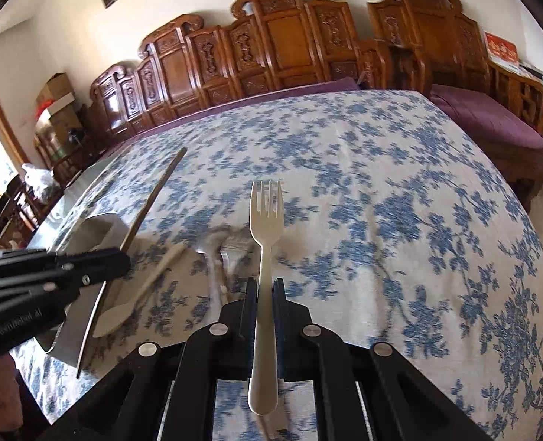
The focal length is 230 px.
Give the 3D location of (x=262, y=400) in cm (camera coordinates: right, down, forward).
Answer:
(-0.3, 7.7, 7.6)

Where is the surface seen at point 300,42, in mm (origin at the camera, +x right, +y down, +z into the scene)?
(156, -921, 911)

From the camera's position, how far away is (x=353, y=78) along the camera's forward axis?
952 millimetres

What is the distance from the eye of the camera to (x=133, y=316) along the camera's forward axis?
19.8cm

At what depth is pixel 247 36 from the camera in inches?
37.16

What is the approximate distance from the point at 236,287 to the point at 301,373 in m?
0.140

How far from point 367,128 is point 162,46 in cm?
145.8

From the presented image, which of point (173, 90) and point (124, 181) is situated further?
point (173, 90)

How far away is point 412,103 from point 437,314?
1.530 feet

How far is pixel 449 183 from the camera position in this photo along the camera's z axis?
215 mm

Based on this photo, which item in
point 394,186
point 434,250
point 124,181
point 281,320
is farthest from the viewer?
point 124,181

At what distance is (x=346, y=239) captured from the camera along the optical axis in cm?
20.4

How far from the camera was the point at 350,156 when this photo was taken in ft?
0.967

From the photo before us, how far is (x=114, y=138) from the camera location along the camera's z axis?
150.4 centimetres

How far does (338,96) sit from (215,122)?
0.325 meters

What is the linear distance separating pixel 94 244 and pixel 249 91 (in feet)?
3.750

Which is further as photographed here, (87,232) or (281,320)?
(87,232)

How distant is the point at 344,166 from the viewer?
281 millimetres

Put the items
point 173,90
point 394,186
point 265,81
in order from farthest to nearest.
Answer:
point 173,90
point 265,81
point 394,186

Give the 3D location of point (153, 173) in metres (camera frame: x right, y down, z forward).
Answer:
(-0.253, -0.105, 0.441)

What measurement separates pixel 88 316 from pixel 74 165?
1.918 metres

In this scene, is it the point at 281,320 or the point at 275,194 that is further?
the point at 275,194

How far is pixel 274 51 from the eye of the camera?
96.9cm
